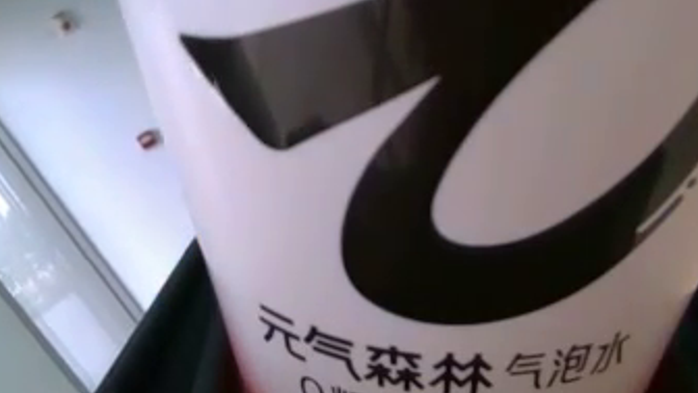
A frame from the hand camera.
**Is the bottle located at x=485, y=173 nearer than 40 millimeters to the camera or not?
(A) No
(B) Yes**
A

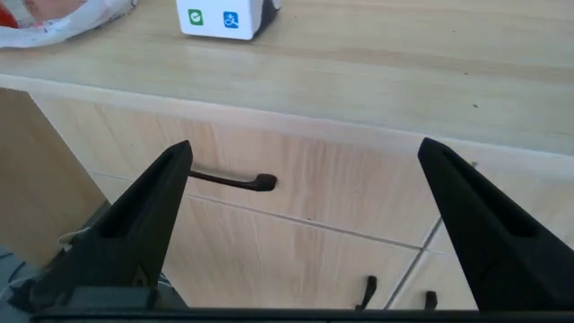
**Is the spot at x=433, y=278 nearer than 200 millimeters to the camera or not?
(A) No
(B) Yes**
A

